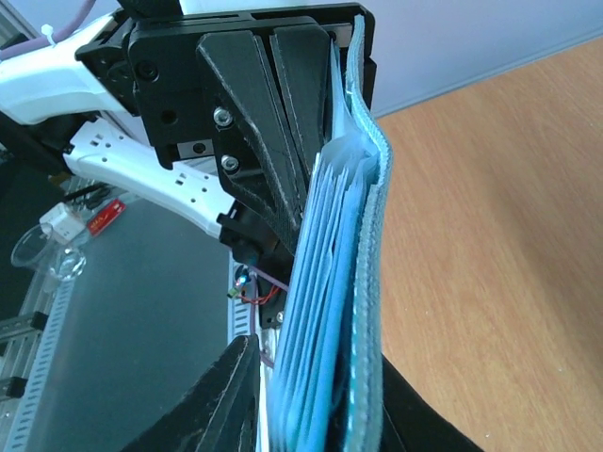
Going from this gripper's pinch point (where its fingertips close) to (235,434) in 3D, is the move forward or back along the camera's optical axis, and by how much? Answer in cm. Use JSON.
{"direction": "back", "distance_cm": 2.5}

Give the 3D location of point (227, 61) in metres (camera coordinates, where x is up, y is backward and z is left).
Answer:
(0.052, -0.119, 0.023)

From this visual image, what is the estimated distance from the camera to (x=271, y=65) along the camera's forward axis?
125 mm

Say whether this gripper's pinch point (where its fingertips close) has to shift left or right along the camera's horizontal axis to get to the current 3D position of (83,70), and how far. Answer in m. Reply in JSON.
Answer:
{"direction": "left", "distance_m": 0.163}

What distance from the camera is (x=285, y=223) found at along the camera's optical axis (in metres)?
0.110

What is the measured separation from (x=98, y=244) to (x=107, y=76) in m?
0.571

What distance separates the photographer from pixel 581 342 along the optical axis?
0.370 meters

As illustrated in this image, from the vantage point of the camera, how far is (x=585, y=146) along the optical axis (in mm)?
485

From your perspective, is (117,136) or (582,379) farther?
(117,136)

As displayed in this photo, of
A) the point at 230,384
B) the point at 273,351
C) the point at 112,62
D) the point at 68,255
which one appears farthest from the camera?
the point at 68,255

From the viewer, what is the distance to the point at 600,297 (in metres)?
0.385

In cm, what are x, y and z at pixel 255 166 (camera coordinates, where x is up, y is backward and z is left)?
(2.3, -15.0, 1.7)

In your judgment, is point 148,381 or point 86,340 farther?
point 86,340

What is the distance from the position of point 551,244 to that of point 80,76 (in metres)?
0.510

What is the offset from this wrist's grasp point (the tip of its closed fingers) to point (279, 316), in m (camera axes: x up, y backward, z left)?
(-0.091, -0.399, 0.027)

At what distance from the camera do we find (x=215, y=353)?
511 millimetres

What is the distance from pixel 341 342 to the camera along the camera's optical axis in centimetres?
6.5

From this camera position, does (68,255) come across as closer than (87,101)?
No

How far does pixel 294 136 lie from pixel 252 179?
0.132ft

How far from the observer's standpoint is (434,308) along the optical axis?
17.37 inches

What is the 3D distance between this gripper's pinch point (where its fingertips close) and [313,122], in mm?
66

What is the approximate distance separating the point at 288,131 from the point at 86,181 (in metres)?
0.960

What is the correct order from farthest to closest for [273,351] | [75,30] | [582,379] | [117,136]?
[273,351] > [117,136] > [582,379] > [75,30]

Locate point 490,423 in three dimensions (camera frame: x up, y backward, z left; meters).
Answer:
(-0.197, -0.360, -0.188)

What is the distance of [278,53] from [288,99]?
20mm

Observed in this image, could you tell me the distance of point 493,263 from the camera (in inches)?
17.53

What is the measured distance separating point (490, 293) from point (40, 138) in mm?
529
